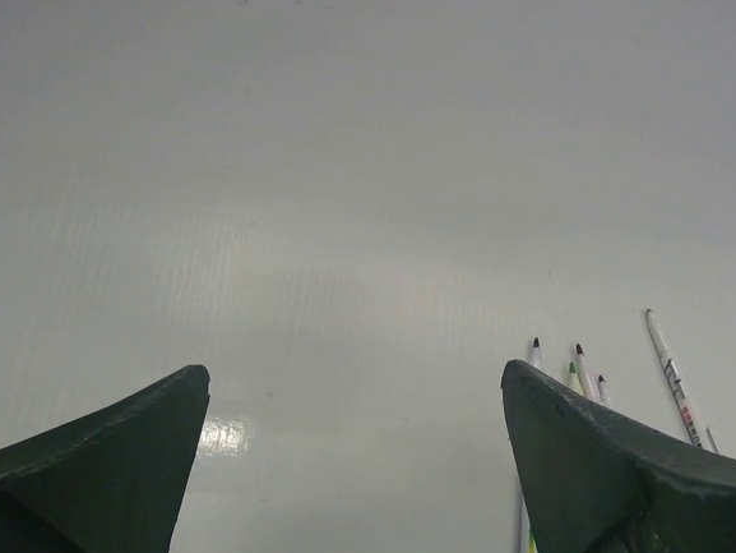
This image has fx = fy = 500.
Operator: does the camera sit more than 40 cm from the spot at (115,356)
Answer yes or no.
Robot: no
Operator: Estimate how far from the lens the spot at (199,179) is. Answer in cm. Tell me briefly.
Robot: Approximately 30.2 cm.
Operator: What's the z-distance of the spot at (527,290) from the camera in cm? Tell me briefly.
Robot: 30.6 cm, roughly.
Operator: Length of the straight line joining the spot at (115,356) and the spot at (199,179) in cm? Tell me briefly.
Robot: Estimated: 11.3 cm.
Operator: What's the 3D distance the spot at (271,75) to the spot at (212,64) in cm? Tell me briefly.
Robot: Estimated: 3.9 cm.
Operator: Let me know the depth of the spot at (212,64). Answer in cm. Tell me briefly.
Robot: Around 33.1 cm.
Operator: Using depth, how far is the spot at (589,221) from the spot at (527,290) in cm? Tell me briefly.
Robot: The distance is about 7.2 cm.
